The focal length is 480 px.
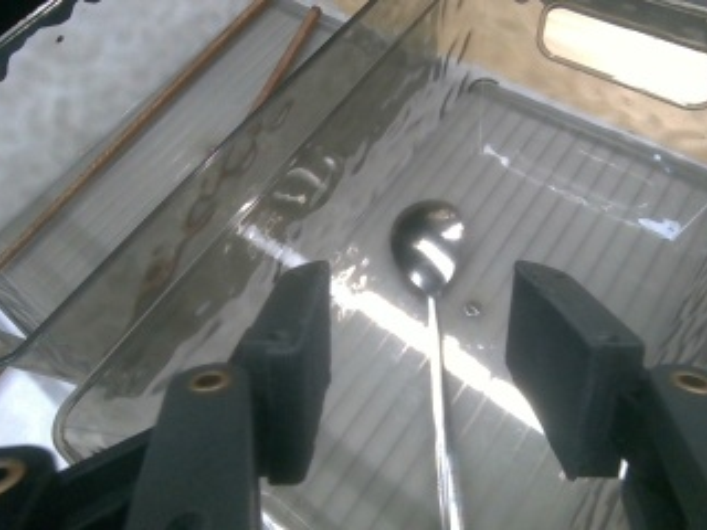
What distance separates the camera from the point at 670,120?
0.731 feet

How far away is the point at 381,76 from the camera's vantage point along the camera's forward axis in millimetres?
205

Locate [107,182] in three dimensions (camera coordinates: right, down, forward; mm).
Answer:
(-147, -50, 294)

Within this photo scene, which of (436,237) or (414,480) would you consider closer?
(414,480)

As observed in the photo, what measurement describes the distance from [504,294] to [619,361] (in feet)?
0.509

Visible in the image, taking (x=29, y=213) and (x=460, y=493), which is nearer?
(x=460, y=493)

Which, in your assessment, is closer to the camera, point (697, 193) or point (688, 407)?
point (688, 407)

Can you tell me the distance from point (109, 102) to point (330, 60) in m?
0.173

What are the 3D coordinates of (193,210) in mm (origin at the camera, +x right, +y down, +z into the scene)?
(-61, -21, 187)

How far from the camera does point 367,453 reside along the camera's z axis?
201 millimetres

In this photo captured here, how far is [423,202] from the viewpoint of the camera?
0.246 metres

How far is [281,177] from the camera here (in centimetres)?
18.8

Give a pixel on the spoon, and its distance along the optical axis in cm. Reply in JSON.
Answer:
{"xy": [429, 248], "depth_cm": 23.0}

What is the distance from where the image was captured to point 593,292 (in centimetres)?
21.5

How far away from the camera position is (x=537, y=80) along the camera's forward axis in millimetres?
255

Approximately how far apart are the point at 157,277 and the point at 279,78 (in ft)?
0.555

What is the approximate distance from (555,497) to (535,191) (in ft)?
0.469

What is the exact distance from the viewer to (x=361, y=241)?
0.805ft
